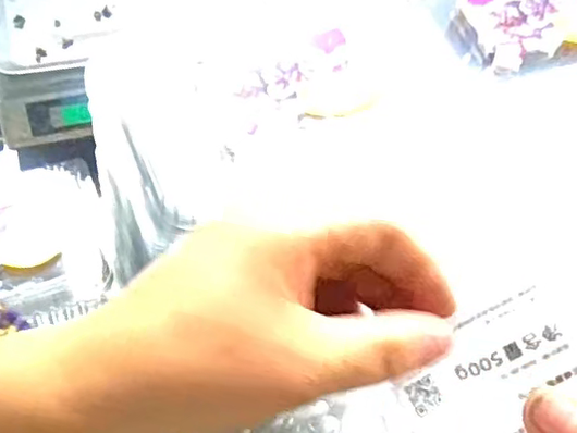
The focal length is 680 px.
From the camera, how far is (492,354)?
0.252 meters

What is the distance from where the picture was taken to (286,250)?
8.59 inches

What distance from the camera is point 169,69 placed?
42.0 centimetres

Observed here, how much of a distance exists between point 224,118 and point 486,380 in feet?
0.718

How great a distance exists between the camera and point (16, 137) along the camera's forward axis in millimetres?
605

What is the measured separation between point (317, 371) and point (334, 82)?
25.1cm

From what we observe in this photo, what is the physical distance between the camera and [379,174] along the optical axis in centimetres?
40.2

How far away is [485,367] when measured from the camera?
252mm

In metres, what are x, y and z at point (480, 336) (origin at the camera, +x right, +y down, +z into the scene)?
(0.065, 0.043, 0.253)

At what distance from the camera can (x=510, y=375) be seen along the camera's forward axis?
25.3 cm

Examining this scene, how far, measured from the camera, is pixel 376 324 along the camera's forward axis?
0.229 metres

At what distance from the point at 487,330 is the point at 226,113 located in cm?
21.1

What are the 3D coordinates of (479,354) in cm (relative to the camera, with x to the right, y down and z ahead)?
(6.5, 4.9, 25.2)

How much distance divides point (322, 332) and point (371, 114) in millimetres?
226

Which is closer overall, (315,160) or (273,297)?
(273,297)

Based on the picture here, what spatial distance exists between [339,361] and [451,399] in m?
0.057

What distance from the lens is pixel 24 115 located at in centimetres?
59.2

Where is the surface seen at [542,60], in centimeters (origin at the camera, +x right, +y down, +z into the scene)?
(16.5, -10.3, 51.7)

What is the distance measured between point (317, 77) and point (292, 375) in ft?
0.832
